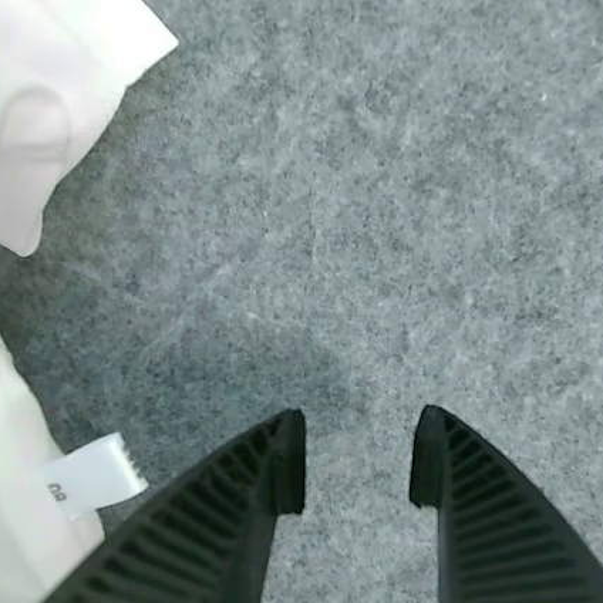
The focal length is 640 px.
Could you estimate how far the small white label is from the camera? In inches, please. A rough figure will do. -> approximately 5 inches
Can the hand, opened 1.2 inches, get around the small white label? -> yes
